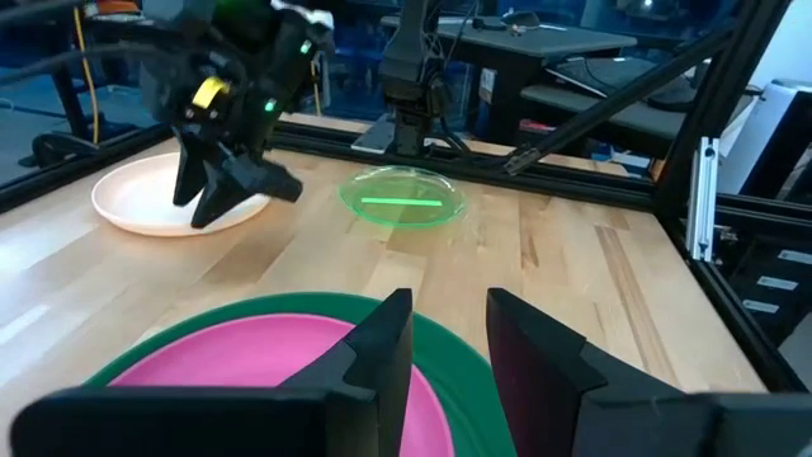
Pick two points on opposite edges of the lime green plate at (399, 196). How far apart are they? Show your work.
Physical span ~ 15.8 cm
Edges: (340, 196), (462, 196)
Span in pixels = 462 - 340 = 122 px
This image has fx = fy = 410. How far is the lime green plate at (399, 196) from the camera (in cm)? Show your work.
Distance from the camera = focal length * physical span / span in pixels = 410 * 15.8 / 122 = 53.1 cm
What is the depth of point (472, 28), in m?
0.985
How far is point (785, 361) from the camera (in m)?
0.341
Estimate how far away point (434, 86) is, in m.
0.523
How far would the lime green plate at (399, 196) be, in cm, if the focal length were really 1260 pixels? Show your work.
Distance from the camera = focal length * physical span / span in pixels = 1260 * 15.8 / 122 = 163.2 cm
